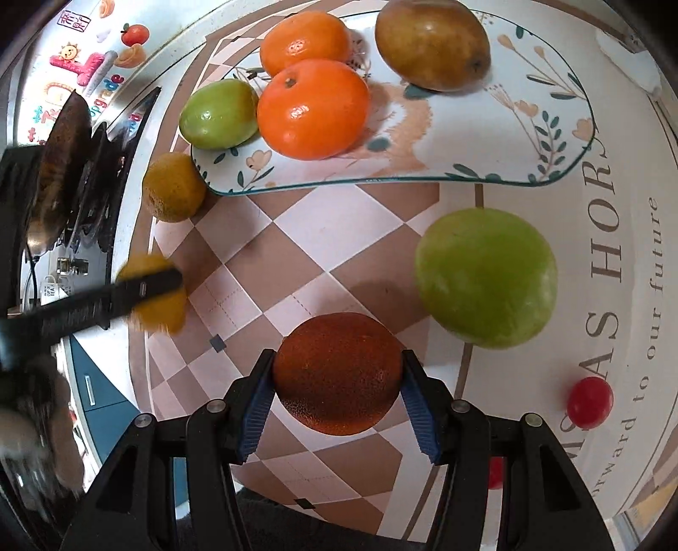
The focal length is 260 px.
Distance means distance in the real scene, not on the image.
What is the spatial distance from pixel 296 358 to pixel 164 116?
371 millimetres

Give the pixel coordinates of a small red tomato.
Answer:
(590, 402)

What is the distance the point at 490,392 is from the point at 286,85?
0.622 feet

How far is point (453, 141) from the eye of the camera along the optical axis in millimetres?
116

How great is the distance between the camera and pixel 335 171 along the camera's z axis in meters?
0.13

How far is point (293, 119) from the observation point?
104mm

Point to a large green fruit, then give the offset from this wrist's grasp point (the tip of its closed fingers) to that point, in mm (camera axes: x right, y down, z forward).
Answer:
(486, 278), offset (49, -40, -51)

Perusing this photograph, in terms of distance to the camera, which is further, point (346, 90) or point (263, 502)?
point (263, 502)

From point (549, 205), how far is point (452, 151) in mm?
63

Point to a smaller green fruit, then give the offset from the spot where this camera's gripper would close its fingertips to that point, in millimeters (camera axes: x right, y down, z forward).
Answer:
(219,115), offset (-75, -144, -3)

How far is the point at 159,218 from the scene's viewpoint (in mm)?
168

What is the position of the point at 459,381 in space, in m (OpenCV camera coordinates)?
(0.065, 0.050, 0.122)

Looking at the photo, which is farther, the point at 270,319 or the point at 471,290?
the point at 270,319

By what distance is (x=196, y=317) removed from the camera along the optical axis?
0.627 feet

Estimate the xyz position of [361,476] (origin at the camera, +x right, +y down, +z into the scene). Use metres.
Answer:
(0.016, 0.125, 0.140)

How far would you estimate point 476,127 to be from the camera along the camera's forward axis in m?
0.11

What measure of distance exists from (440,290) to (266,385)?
0.07 m

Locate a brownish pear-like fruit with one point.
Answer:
(432, 43)

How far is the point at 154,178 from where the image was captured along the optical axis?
146 millimetres

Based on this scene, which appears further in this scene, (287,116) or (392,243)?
(392,243)

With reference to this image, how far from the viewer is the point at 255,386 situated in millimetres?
84
